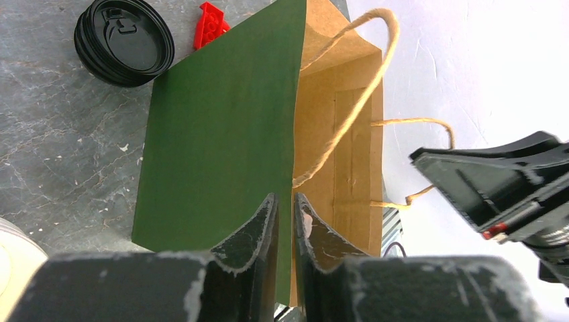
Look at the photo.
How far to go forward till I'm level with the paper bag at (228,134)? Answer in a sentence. Ignoring sideways offset, the paper bag at (228,134) is ahead of the fingertips along the tool axis by 3.4 inches.
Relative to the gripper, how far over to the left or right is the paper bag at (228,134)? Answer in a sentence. The TCP must translate sideways to align with the paper bag at (228,134), by 1.8 inches to the left.
